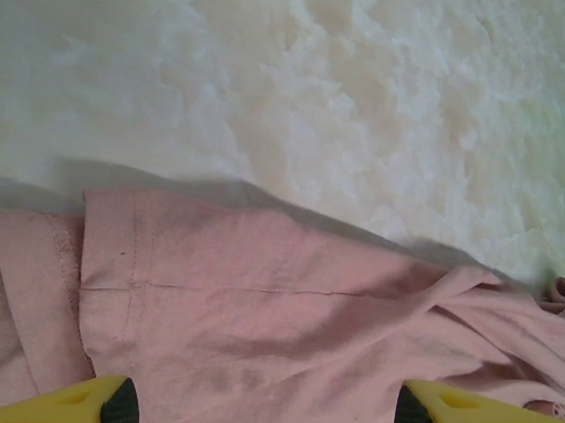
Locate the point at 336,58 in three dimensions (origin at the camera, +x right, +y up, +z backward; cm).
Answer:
(3.2, 9.2, -27.8)

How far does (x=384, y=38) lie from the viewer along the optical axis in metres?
0.307

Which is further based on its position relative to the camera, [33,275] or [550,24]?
[550,24]

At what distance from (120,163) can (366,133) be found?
6.21 inches

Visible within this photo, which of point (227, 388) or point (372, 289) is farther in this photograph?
point (372, 289)

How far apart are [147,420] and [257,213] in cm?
10.0

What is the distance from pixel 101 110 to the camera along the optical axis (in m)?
0.191

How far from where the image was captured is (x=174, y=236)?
179 mm

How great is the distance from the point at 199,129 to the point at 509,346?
285 mm

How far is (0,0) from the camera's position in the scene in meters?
0.172

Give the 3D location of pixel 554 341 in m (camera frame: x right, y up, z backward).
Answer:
(0.225, -0.108, -0.373)

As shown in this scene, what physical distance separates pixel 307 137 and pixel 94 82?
4.60 inches

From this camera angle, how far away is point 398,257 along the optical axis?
0.270 metres

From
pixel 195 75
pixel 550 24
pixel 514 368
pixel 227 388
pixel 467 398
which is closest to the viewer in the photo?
pixel 467 398

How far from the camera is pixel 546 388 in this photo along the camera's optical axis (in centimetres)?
33.3

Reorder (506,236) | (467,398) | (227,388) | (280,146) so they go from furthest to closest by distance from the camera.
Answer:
1. (506,236)
2. (280,146)
3. (227,388)
4. (467,398)

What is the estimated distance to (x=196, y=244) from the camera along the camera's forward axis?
0.604 ft

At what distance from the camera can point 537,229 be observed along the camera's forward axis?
0.407 m

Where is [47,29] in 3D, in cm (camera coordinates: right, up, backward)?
(-9.6, 7.4, -18.1)

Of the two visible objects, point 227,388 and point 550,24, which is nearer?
point 227,388

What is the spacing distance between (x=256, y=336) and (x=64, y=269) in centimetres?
8.9

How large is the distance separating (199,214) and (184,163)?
3.4 centimetres

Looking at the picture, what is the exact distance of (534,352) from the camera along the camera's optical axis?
0.352 m
